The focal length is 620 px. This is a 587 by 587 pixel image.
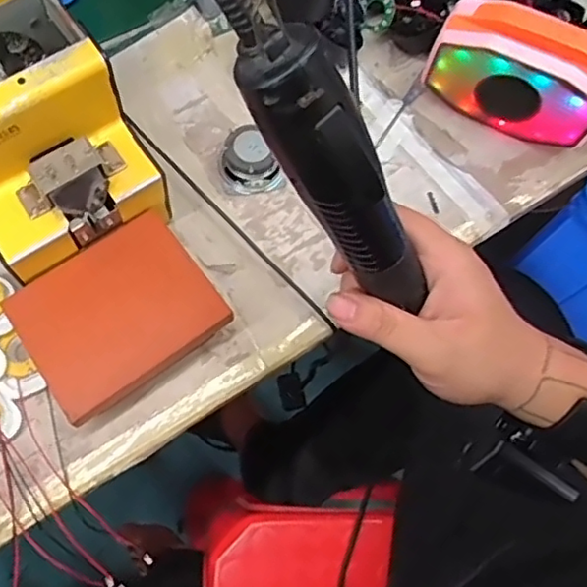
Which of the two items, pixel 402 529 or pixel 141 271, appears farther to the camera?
pixel 402 529

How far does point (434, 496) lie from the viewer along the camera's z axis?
574 millimetres

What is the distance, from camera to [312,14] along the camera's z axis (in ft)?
1.765

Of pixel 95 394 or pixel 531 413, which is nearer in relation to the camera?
pixel 531 413

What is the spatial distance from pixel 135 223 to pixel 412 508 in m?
0.360

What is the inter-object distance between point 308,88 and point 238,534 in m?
0.495

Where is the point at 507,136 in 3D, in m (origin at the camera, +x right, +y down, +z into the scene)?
(0.183, -0.136, 0.544)

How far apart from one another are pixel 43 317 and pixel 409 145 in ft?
1.094

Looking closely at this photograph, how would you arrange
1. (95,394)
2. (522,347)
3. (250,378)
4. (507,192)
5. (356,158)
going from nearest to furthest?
(356,158)
(522,347)
(95,394)
(250,378)
(507,192)

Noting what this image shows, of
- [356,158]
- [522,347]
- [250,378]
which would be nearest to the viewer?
[356,158]

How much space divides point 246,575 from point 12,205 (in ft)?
1.324

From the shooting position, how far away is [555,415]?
364 mm

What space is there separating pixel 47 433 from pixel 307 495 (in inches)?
17.52

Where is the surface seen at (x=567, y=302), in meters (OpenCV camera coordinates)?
(0.268, 0.008, 0.635)

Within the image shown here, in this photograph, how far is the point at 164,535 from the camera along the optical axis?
935 mm

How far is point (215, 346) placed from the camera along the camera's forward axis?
0.469m

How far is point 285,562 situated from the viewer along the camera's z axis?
605mm

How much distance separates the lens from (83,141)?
0.404 metres

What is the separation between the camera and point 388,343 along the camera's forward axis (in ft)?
1.099

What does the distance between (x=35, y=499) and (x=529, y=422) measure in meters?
0.322

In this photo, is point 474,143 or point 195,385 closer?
point 195,385

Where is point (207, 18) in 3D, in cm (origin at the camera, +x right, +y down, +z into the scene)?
(-8.1, -26.0, 56.6)

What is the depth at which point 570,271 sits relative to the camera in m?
0.615
